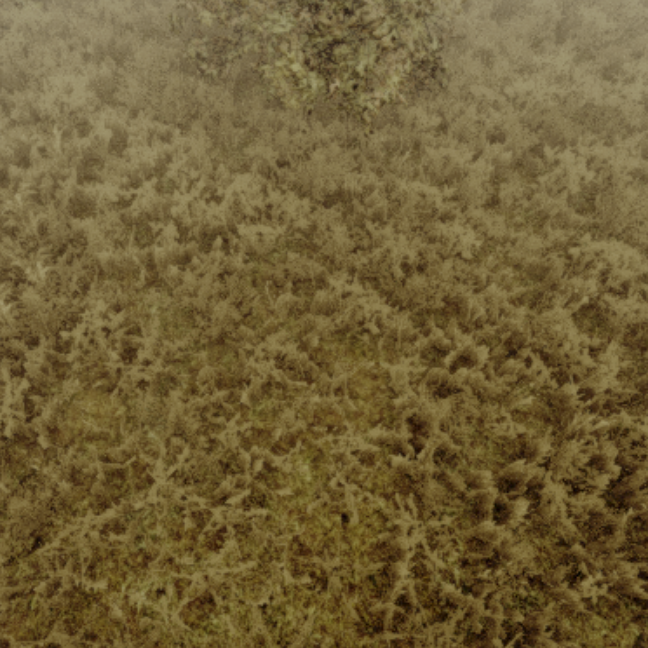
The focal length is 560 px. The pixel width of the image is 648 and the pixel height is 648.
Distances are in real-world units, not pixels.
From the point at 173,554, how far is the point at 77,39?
21.5 ft

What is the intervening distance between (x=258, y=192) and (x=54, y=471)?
3372mm

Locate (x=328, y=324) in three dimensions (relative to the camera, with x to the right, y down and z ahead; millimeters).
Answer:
(13, -25, 5512)

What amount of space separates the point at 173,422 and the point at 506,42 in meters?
6.63

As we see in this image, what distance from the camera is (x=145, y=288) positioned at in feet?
18.7

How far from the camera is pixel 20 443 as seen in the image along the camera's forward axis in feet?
16.0

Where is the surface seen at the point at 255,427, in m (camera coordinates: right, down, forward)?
(-0.66, 0.91, 5.24)

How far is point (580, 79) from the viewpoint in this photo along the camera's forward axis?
7.31 metres

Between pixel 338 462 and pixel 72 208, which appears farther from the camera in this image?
pixel 72 208

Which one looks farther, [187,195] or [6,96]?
[6,96]

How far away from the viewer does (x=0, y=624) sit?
14.2 ft

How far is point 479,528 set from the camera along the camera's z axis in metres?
4.94

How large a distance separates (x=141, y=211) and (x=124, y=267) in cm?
69

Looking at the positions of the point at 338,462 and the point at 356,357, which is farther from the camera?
the point at 356,357

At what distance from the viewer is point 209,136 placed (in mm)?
6638

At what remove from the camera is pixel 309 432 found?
17.4 ft

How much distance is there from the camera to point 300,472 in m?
4.90

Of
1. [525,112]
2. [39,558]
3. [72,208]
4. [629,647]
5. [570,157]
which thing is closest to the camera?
[39,558]

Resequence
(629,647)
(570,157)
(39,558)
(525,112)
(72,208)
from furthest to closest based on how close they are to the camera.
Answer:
1. (525,112)
2. (570,157)
3. (72,208)
4. (629,647)
5. (39,558)

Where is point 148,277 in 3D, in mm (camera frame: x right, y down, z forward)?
(-1886, -507, 5772)

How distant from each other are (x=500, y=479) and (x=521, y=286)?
6.75 feet

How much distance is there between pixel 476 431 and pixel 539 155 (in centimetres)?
387

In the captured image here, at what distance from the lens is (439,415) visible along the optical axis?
5191 millimetres
